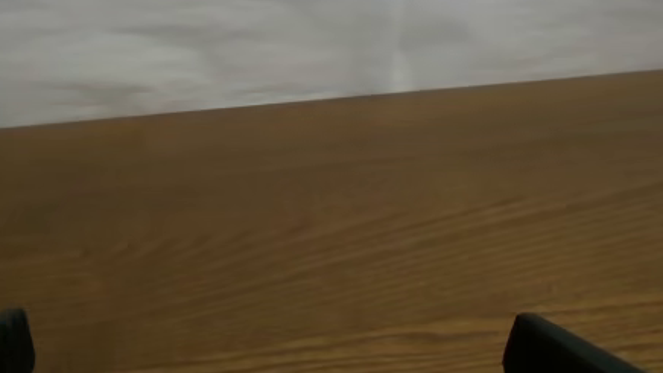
Which sits in front relative to the camera, the point at (228, 82) or the point at (420, 259)? Answer: That would be the point at (420, 259).
Which sits in front relative to the camera, the point at (166, 41) or the point at (164, 241)? Answer: That would be the point at (164, 241).
Which sits in front relative to the camera, the point at (619, 11) or the point at (136, 282)? Answer: That would be the point at (136, 282).
